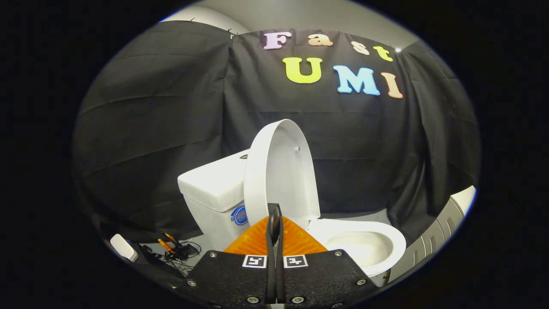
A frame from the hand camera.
viewer distance to the spot at (228, 154): 45.4 inches
the spot at (364, 141) distance from viewpoint: 35.7 inches
depth reading for the spot at (293, 105): 38.4 inches
camera depth of the spot at (253, 58): 35.5 inches
the spot at (308, 71) to the spot at (191, 225) dist: 67.3 inches
the spot at (234, 99) z-depth: 40.2 inches
the spot at (191, 225) camera depth: 31.7 inches
